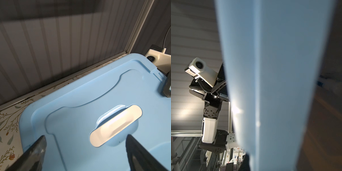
In camera coordinates, the spot at [203, 11] has a depth of 0.606 meters.
The depth of the spot at [252, 116] is 0.069 meters.
The camera is separated from the spot at [182, 100] by 0.788 meters.
The camera depth at the spot at [258, 139] is 0.069 meters.
Comparing the spot at [203, 13] with the spot at [194, 122], the nearer to the camera is the spot at [203, 13].
